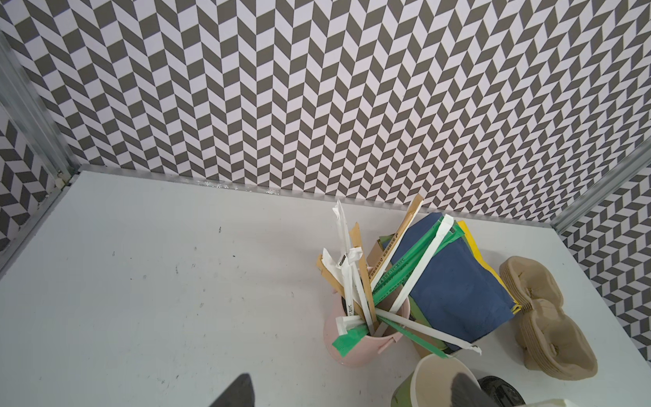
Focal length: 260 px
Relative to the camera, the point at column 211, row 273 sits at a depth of 16.7 in.
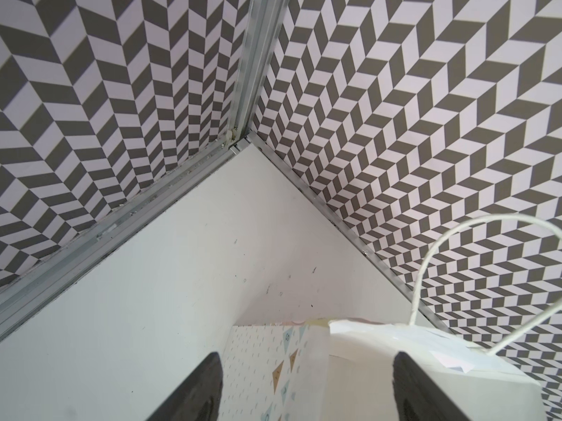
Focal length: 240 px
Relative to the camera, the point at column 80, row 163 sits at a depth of 11.2 in.
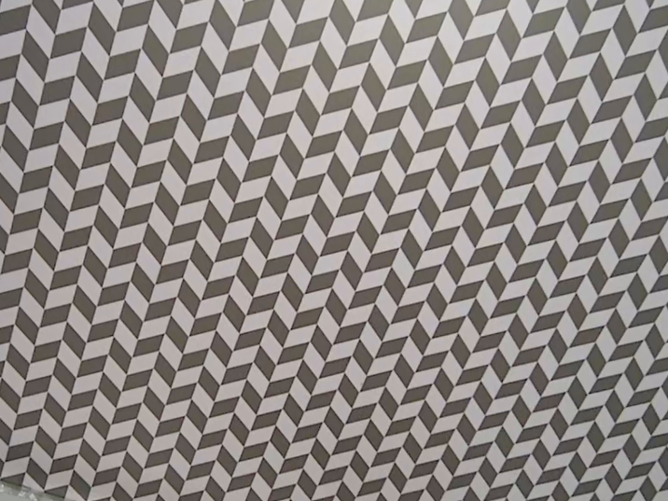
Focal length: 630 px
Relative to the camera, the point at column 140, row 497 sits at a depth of 26.0 in.
